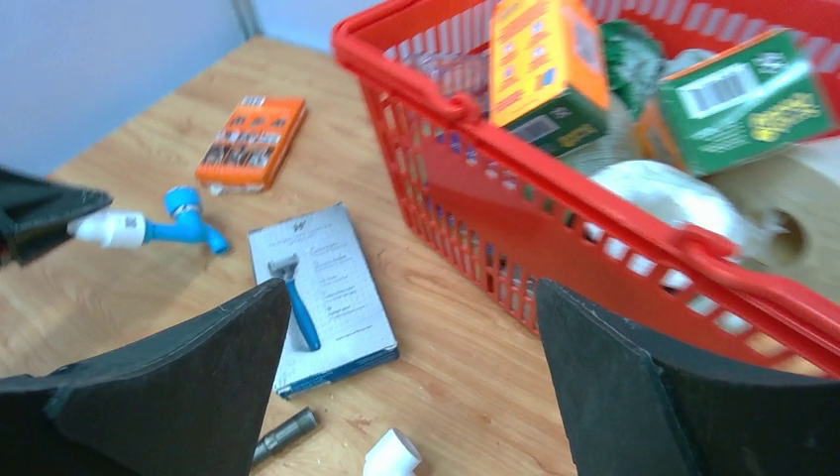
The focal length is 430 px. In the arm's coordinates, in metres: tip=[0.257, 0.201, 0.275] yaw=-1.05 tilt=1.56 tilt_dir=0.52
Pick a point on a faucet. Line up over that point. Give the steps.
Faucet: at (121, 228)
Going straight down, the gripper lands at: (427, 457)
Error right in the image: about -0.283 m
Error up in the image: about 0.177 m
Image right, in the arm's axes = (cos(yaw), sin(yaw)) = (cos(-1.05), sin(-1.05)) = (0.498, -0.867)
Image up, in the arm's axes = (-sin(yaw), cos(yaw)) = (0.867, 0.498)
Move = error right * image right + error up * image up = -0.283 * (0.498, -0.867) + 0.177 * (0.867, 0.498) = (0.013, 0.334) m
Goal = tip + move = (0.257, 0.201) + (0.013, 0.334) = (0.270, 0.535) m
Length of the move = sqrt(0.013^2 + 0.334^2) = 0.334 m
Already lined up (within 0.02 m)? 0.334 >= 0.02, so no
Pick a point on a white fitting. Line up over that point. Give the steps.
White fitting: at (392, 458)
Going straight down, the gripper lands at: (427, 457)
Error right in the image: about -0.025 m
Error up in the image: about -0.009 m
Image right, in the arm's axes = (cos(yaw), sin(yaw)) = (cos(-1.05), sin(-1.05)) = (0.498, -0.867)
Image up, in the arm's axes = (-sin(yaw), cos(yaw)) = (0.867, 0.498)
Move = error right * image right + error up * image up = -0.025 * (0.498, -0.867) + (-0.009) * (0.867, 0.498) = (-0.020, 0.017) m
Goal = tip + move = (0.257, 0.201) + (-0.020, 0.017) = (0.237, 0.218) m
Length of the move = sqrt((-0.020)^2 + 0.017^2) = 0.026 m
Already lined up (within 0.02 m)? 0.026 >= 0.02, so no
